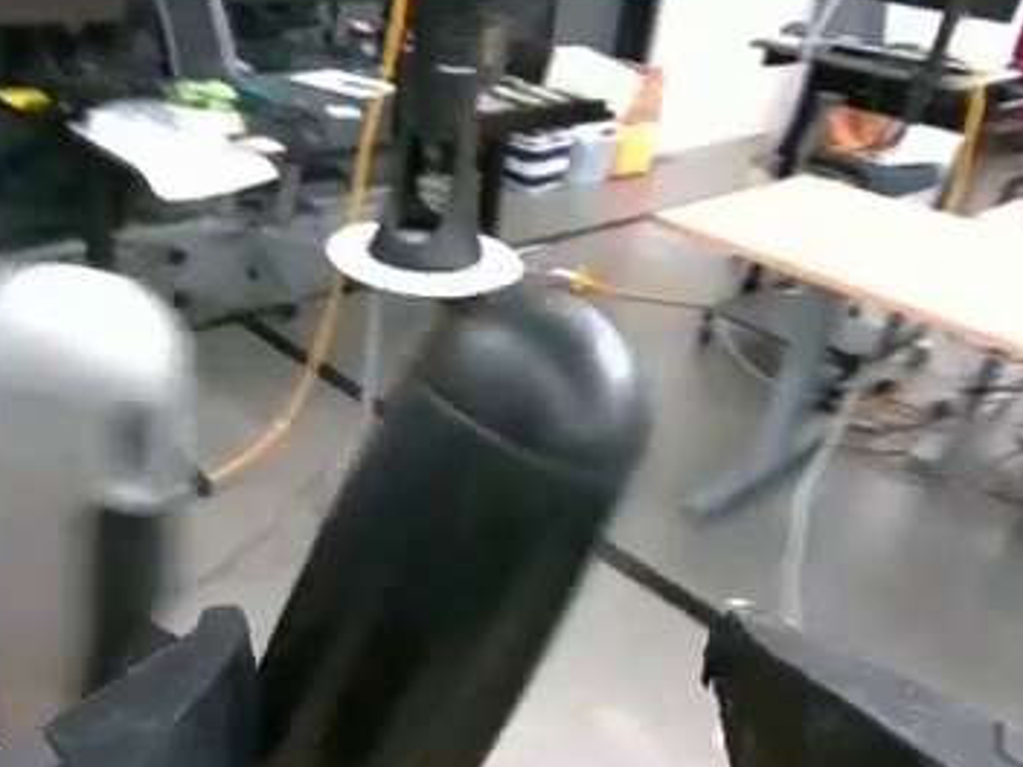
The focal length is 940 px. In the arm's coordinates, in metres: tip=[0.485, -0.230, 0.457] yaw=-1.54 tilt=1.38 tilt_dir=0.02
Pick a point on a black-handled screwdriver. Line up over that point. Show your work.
Black-handled screwdriver: pixel (443, 588)
Going straight down, the gripper lands at: (492, 644)
Offset right in the picture ≈ -0.008 m
Offset up in the picture ≈ -0.016 m, after correcting for the viewing angle (in raw pixels, the point is above the landing spot)
Picture right, in the arm's axes = (cos(yaw), sin(yaw)) = (cos(-1.54), sin(-1.54)) = (0.031, -1.000)
Picture up, in the arm's axes = (-sin(yaw), cos(yaw)) = (1.000, 0.031)
Move = offset right · picture right + offset up · picture up = -0.008 · (0.031, -1.000) + (-0.016) · (1.000, 0.031) = (-0.016, 0.008) m
Target = tip + move = (0.485, -0.230) + (-0.016, 0.008) = (0.469, -0.222) m
Distance to move = √((-0.016)² + 0.008²) = 0.018 m
Lined up to begin with (within 0.02 m)? 0.018 < 0.02, so yes
